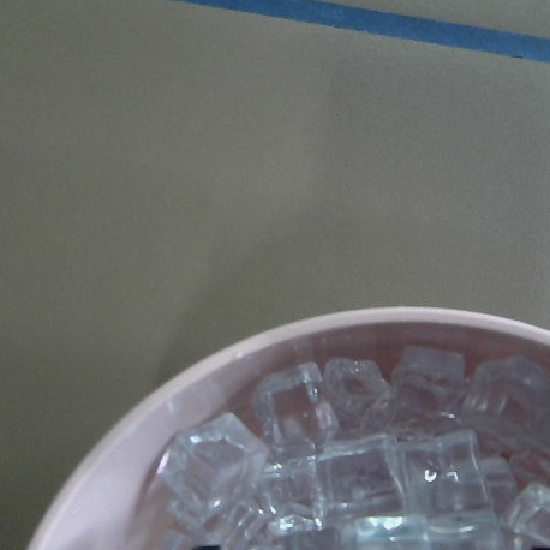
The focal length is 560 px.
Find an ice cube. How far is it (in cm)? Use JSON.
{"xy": [210, 465], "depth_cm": 16.9}
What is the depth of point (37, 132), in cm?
24.5
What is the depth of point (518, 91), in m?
0.234
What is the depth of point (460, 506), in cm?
16.5
